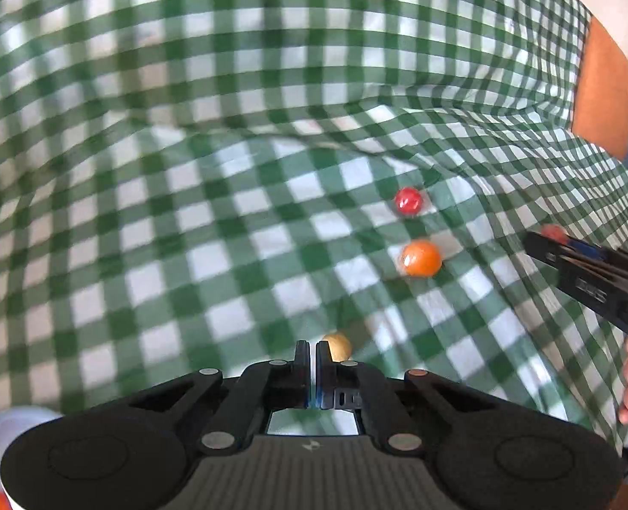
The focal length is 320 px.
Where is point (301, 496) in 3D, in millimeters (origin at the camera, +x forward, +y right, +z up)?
(43, -2, -41)

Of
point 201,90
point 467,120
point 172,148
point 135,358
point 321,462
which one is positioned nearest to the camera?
point 321,462

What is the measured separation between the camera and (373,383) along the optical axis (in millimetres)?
88

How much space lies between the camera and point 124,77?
28.9cm

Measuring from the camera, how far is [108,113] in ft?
0.988

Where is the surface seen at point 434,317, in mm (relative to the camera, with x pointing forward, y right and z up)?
(278, 113, -57)

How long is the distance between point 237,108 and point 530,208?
1.422 feet

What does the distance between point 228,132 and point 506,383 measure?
389mm

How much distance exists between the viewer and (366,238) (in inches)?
12.30

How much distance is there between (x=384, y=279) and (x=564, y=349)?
0.239 meters

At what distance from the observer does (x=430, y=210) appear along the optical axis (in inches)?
13.95

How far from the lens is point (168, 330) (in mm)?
233

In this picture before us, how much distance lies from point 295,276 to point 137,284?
0.466ft

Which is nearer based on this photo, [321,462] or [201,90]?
[321,462]

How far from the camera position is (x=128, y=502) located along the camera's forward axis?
0.034 metres

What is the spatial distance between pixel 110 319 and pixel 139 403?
202mm

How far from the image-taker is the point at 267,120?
0.389 m

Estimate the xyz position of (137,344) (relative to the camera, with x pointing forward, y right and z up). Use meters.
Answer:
(0.221, -0.143, -0.071)

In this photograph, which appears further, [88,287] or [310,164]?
[310,164]

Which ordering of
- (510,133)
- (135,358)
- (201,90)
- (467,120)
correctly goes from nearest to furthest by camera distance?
(135,358), (201,90), (467,120), (510,133)

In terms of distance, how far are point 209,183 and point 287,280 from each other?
144 millimetres

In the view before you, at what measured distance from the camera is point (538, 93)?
540 millimetres

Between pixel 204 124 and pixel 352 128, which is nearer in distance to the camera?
pixel 204 124
